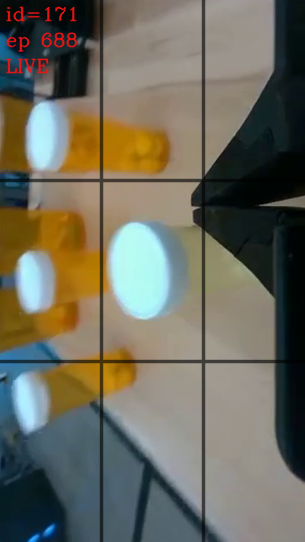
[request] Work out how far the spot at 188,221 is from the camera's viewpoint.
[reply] Roughly 15.9 cm from the viewpoint.
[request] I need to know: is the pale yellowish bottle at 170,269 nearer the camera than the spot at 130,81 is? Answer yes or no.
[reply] Yes.
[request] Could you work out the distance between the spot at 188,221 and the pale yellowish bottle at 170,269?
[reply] Around 6.7 cm.
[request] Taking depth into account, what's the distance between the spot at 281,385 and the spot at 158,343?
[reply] Approximately 15.2 cm.
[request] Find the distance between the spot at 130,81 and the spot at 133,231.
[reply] Approximately 37.3 cm.
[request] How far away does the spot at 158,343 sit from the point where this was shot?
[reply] Around 18.6 cm.
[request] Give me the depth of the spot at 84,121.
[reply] I'd say 13.4 cm.
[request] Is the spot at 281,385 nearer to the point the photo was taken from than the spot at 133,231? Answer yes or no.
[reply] Yes.
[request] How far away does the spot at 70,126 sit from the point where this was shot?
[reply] Roughly 12.8 cm.
